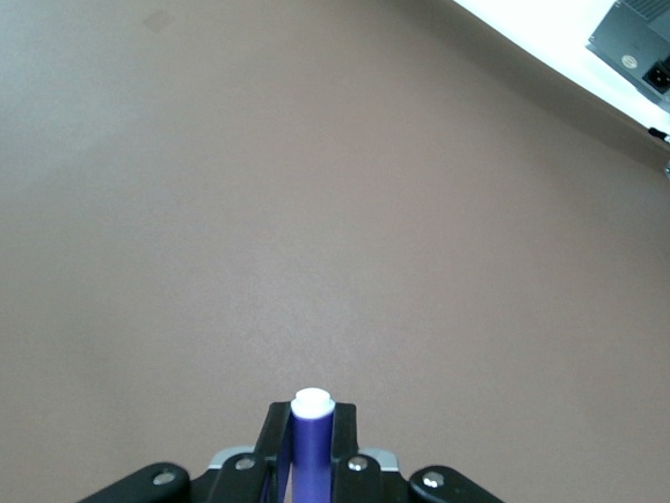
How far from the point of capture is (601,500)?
0.311 meters

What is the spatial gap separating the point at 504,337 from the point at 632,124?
288 millimetres

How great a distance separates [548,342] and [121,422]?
1.079 feet

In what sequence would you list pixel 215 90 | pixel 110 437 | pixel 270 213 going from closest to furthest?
pixel 110 437 < pixel 270 213 < pixel 215 90

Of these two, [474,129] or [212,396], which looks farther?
[474,129]

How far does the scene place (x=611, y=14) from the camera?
0.484 meters

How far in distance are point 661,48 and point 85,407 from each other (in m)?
0.624

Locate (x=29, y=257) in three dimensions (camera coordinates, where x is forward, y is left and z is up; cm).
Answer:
(35.4, 24.1, -0.5)

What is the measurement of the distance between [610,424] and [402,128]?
30.8cm

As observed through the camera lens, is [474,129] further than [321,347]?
Yes

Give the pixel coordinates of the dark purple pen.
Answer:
(310, 472)

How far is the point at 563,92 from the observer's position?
1.563 feet

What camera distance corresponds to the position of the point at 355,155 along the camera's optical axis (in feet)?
1.375

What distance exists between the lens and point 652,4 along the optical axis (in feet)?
1.561

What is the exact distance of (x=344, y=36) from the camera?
1.586ft

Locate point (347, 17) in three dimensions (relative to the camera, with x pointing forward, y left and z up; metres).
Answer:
(0.496, -0.014, 0.256)

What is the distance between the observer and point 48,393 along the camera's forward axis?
1.028 feet

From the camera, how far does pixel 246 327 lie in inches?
13.55
